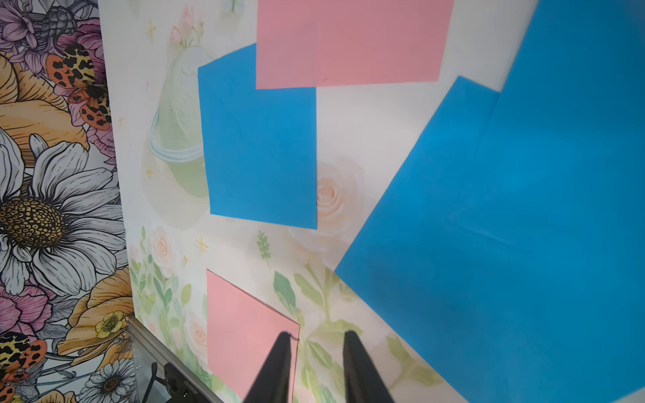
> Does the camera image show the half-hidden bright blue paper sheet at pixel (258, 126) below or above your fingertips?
Above.
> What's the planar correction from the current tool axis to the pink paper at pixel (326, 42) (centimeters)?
0.6 centimeters right, 12.3 centimeters up.
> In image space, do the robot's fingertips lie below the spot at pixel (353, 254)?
Yes.
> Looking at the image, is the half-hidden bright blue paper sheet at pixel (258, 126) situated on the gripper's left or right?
Left.
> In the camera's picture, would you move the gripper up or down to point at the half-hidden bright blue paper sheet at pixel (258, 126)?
Up.
